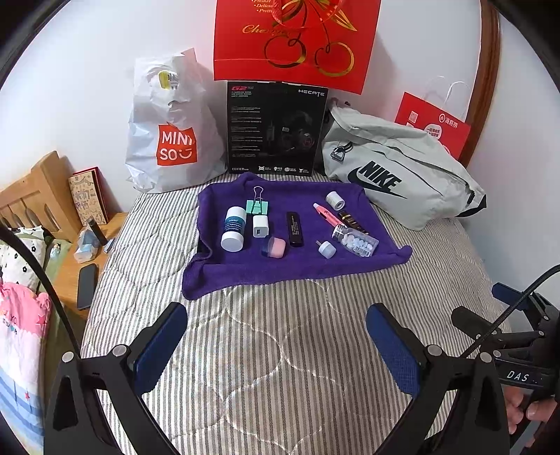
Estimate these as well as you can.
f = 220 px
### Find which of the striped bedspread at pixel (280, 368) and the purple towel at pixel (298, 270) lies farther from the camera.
the purple towel

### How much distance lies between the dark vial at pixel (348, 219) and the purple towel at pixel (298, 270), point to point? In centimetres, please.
17.4cm

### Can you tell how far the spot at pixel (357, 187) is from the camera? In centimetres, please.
44.8cm

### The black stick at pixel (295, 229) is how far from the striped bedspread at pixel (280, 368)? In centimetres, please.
23.3cm

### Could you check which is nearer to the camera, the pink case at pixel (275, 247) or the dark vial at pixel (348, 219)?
the pink case

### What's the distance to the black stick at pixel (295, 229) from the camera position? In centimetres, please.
38.1cm

